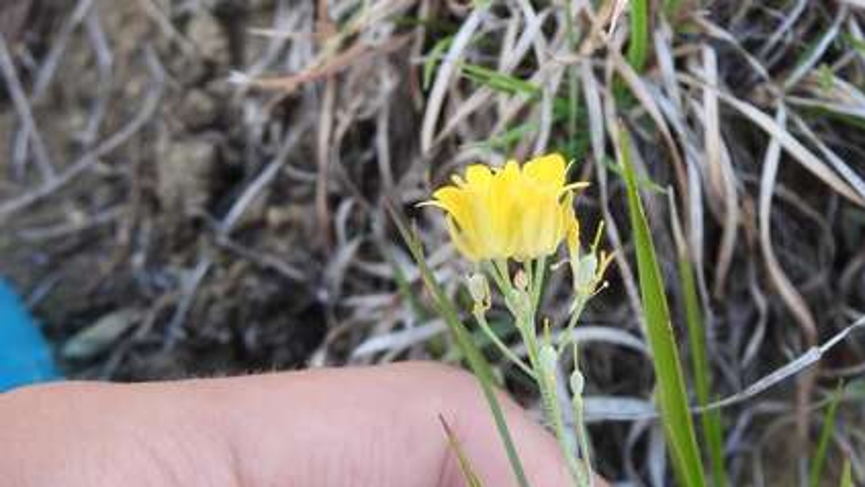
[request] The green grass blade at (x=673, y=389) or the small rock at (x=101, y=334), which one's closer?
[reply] green grass blade
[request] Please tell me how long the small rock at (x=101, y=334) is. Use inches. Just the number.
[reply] 0.6
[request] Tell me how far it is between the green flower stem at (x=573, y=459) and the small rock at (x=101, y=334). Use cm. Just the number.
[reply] 15.1
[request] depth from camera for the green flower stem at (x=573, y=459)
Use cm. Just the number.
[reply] 21.1
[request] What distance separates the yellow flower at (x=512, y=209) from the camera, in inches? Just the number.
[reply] 8.2
